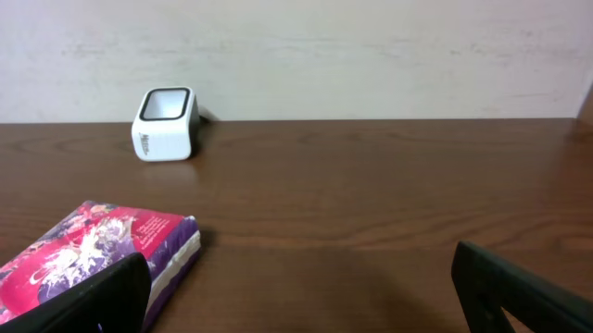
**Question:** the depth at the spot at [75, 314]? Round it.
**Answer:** about 6 centimeters

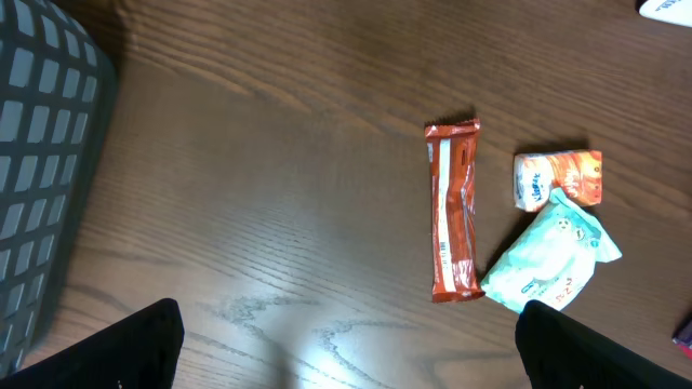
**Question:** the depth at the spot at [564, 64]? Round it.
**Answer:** about 35 centimeters

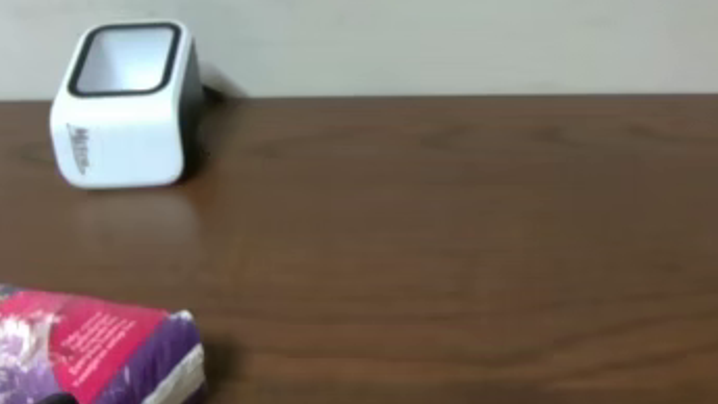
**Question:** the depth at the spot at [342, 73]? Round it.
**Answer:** about 61 centimeters

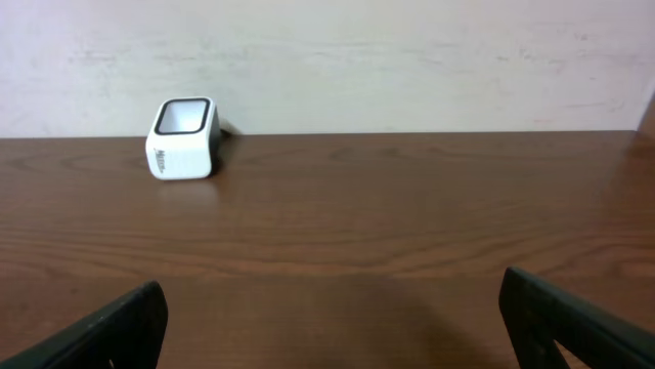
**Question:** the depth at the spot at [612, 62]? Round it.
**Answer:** about 53 centimeters

